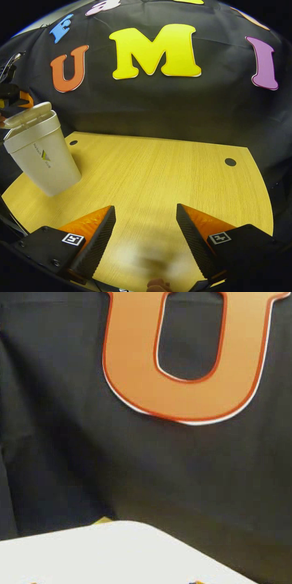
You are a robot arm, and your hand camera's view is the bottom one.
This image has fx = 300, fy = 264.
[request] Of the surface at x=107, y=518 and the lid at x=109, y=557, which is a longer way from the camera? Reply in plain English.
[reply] Between the surface at x=107, y=518 and the lid at x=109, y=557, the greater distance from the camera belongs to the surface at x=107, y=518.
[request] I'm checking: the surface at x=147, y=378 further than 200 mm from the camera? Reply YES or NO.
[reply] YES
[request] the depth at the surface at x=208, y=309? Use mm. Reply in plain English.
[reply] Along the camera's viewing axis, the surface at x=208, y=309 is 386 mm out.
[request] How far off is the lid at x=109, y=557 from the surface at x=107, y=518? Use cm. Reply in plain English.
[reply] The lid at x=109, y=557 lies at a distance from the surface at x=107, y=518 of about 46.0 cm.
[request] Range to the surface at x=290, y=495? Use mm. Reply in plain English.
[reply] In this image, the depth of the surface at x=290, y=495 is roughly 374 mm.
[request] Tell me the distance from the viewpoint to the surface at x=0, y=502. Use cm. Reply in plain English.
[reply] Relative to the camera, the surface at x=0, y=502 sits at a depth of 68.0 cm.
